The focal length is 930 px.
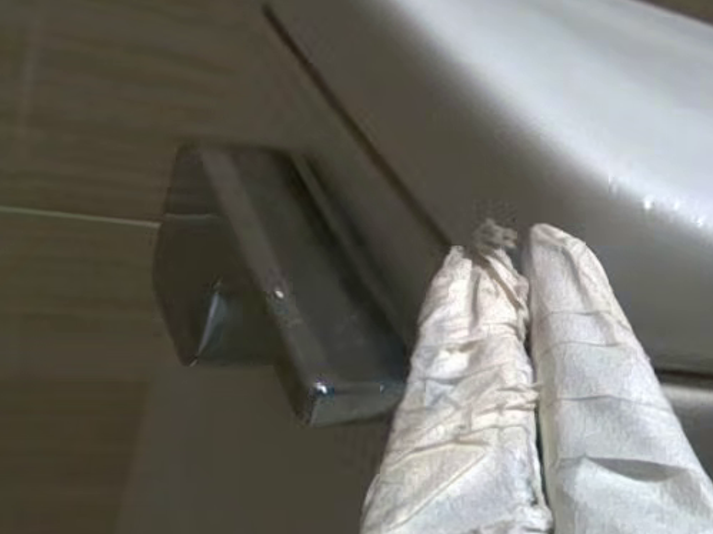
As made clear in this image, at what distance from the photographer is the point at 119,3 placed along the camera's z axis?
360mm

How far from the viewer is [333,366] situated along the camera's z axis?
156 millimetres

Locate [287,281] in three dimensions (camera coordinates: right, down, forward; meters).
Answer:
(-0.012, 0.003, 0.174)

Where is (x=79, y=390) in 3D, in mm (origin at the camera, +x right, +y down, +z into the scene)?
(-128, 58, 442)

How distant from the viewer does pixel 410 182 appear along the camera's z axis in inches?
7.03

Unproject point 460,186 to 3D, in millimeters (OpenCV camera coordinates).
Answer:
(19, -14, 163)

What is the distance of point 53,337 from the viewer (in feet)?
1.387

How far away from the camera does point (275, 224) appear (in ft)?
0.630

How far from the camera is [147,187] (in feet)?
1.316

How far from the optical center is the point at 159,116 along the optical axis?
38.6cm

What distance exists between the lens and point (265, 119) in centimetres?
25.7

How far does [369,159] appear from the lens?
0.196 meters
